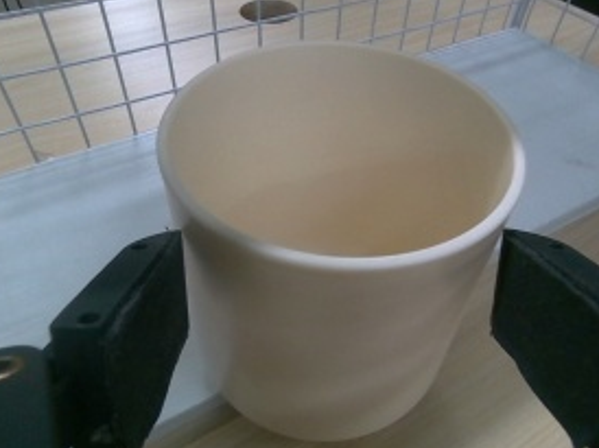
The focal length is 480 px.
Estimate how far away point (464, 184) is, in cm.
14.0
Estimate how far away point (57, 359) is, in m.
0.065
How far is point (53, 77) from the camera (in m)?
0.317
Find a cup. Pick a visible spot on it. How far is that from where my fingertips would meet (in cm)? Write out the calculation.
Where the fingertips would meet: pixel (338, 259), depth ≈ 11.2 cm
Cup: pixel (342, 156), depth ≈ 17.4 cm
Forward = object depth - fingertip depth = 17.4 - 11.2 = 6.2 cm
Right of the fingertips ≈ 0.7 cm
Down from the fingertips ≈ -3.4 cm
Straight-line distance = √(forward² + right² + down²) = √(6.2² + 0.7² + (-3.4)²) = 7.1 cm
